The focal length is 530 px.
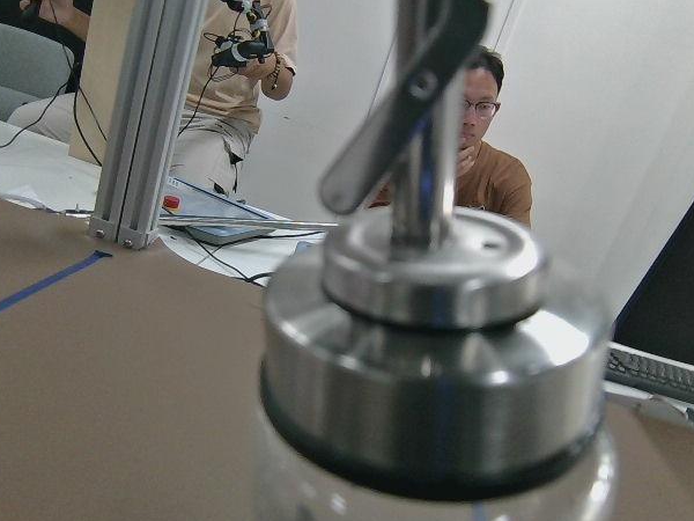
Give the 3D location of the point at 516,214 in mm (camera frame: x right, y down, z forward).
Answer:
(476, -129, 1497)

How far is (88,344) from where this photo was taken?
0.42m

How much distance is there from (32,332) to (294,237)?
2.539ft

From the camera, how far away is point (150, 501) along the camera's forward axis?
300mm

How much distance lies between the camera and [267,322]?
0.649 feet

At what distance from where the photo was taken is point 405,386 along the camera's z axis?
0.17 m

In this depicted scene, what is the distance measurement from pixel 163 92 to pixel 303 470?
43.9cm

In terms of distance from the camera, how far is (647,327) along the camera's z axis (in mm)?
700

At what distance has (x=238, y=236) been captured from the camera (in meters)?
1.01

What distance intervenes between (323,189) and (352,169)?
1.5 cm

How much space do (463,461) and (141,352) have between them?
325mm

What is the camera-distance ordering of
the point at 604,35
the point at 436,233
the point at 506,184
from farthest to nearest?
the point at 604,35 → the point at 506,184 → the point at 436,233

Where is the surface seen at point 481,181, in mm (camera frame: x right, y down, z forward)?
(394, -232, 1559)

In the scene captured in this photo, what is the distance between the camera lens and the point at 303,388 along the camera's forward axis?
0.598ft

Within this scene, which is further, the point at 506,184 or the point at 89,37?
the point at 506,184

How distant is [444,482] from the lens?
0.17m

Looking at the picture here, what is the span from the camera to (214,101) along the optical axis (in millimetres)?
1616

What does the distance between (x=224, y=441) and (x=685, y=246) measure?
0.59 m

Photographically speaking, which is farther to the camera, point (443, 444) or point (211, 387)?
point (211, 387)

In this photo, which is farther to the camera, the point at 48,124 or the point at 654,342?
the point at 48,124

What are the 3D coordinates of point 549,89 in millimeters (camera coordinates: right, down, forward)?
(873, -735, 2282)

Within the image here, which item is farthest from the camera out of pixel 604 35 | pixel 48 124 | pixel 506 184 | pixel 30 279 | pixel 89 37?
pixel 604 35

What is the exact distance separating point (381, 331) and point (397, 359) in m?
0.01
